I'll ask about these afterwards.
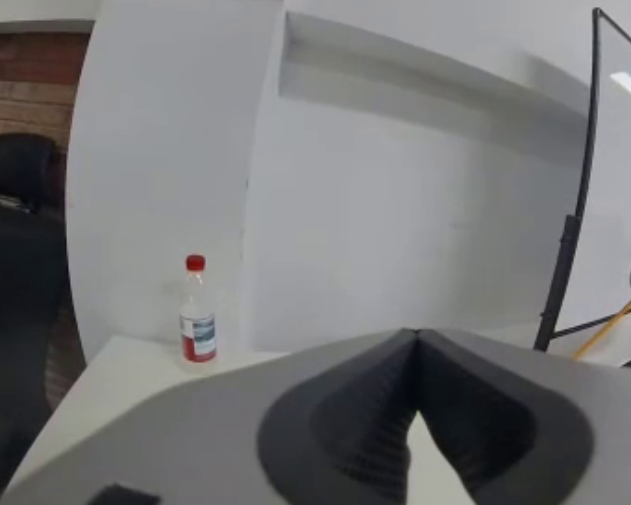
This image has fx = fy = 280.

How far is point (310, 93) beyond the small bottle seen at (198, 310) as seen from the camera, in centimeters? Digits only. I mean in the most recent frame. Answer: 12.0
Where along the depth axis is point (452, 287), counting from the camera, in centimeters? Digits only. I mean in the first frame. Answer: 88.2
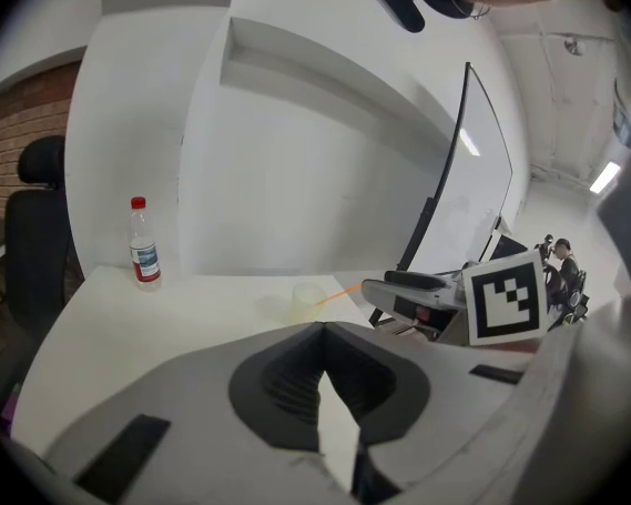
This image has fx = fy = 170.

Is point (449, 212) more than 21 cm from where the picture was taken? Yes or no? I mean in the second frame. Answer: yes
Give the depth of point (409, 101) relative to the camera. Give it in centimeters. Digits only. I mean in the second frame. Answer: 46.9
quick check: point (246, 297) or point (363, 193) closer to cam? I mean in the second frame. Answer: point (246, 297)
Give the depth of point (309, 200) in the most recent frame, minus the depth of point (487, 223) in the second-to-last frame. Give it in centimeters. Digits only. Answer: -14.7
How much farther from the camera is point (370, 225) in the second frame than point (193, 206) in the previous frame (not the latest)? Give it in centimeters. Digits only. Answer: 31.3
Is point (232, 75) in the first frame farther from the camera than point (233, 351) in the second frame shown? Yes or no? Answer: yes
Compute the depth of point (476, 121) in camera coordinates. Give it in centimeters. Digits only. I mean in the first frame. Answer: 72.5
